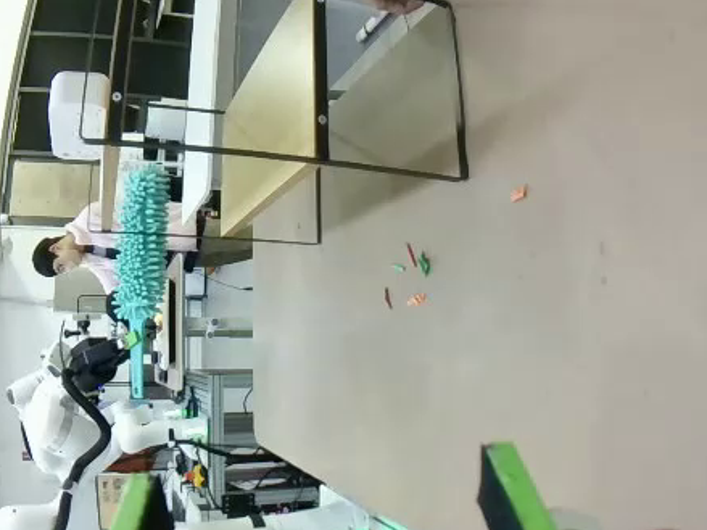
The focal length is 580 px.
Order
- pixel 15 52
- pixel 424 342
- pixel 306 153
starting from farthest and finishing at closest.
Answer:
pixel 15 52 → pixel 424 342 → pixel 306 153

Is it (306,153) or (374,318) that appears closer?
(306,153)

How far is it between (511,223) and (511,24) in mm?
186

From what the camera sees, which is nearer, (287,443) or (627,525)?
(627,525)

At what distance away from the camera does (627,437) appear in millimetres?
366

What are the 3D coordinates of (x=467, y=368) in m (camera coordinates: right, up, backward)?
(0.112, -0.099, -0.548)

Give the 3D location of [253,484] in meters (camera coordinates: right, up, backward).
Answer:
(-0.460, -1.029, -2.556)

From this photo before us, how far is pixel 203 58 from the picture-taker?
217.8 cm

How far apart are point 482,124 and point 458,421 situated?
0.954 feet

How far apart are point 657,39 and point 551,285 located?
0.210 m

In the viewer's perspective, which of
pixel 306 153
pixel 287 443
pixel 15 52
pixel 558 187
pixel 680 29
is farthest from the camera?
pixel 15 52

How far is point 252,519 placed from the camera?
3.321 feet

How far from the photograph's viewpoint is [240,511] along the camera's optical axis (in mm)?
2396

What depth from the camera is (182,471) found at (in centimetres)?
273.9

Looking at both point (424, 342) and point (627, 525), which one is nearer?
point (627, 525)

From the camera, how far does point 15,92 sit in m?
5.278

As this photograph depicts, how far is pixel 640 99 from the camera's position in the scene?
0.367 m

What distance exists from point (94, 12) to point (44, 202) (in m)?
2.266

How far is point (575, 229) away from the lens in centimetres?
42.9

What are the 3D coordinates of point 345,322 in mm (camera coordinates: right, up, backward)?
(-11, -82, -817)

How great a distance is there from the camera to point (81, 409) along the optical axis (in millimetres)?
968

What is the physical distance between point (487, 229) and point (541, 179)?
3.35 inches

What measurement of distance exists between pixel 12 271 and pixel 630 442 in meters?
6.159
